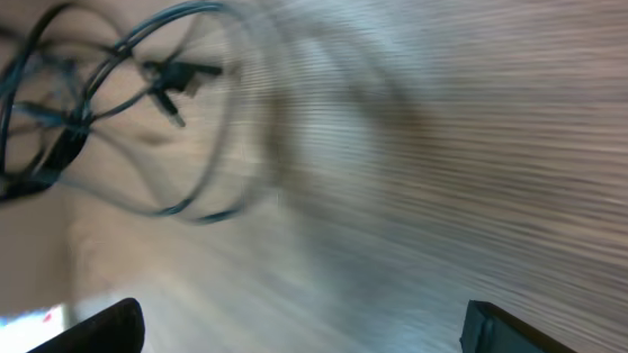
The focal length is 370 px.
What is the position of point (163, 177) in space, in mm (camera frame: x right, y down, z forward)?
(-159, 1, 385)

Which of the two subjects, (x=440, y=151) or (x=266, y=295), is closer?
(x=440, y=151)

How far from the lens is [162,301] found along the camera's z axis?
0.419m

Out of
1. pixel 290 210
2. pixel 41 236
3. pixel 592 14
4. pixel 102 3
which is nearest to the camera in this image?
pixel 592 14

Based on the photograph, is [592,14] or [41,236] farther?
[41,236]

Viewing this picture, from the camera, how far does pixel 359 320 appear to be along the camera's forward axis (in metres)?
0.200

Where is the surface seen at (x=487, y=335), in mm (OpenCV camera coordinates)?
(41, 38, 86)

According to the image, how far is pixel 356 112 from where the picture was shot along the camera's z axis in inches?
7.57

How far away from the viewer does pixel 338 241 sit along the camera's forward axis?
208 millimetres

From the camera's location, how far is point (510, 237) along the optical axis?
14.1 centimetres

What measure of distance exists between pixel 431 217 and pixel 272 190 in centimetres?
11.7

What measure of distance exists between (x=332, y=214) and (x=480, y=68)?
4.19 inches

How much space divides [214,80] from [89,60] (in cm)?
40.1

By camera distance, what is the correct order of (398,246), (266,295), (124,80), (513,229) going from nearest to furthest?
(513,229) < (398,246) < (266,295) < (124,80)

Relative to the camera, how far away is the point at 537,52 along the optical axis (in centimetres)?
13.1

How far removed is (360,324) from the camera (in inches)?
7.87

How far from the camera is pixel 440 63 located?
0.157 meters

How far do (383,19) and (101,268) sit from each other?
64.4cm

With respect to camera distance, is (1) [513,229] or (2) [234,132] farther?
(2) [234,132]

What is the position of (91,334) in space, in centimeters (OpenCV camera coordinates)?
(-4.4, 3.2, 7.1)

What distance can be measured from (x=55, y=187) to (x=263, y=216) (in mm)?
768

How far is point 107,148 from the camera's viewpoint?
53.2cm

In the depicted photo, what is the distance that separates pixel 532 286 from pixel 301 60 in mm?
165
